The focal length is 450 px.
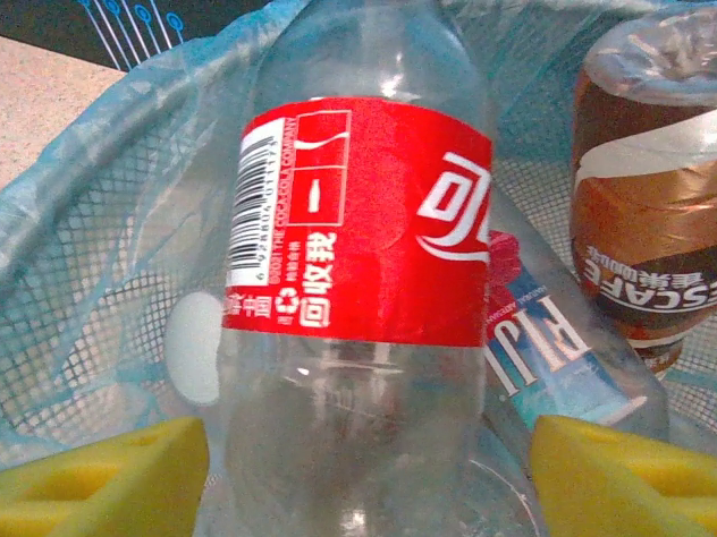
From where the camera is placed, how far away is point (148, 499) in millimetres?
69

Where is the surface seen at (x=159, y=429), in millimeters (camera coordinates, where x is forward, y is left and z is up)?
(82, 37, -30)

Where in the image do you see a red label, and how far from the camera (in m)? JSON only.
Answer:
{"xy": [360, 224], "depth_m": 0.097}

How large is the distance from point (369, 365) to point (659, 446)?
0.174 ft

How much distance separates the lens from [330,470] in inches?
3.61

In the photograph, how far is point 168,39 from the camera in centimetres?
46.2

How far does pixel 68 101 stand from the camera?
508 mm

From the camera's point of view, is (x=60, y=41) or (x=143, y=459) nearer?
(x=143, y=459)

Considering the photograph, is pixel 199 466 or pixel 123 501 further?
pixel 199 466

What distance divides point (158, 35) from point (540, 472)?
53.0cm

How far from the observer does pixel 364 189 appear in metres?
0.097

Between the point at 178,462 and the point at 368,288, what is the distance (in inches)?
1.93

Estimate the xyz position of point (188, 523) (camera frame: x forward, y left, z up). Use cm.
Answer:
(8.4, 3.2, -4.9)

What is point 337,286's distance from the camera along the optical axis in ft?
0.313

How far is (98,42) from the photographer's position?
503 mm

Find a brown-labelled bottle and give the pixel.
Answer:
(649, 224)

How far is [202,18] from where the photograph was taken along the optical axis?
1.387 ft

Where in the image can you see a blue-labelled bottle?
(553,350)

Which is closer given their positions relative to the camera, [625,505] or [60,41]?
[625,505]

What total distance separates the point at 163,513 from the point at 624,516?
72 millimetres
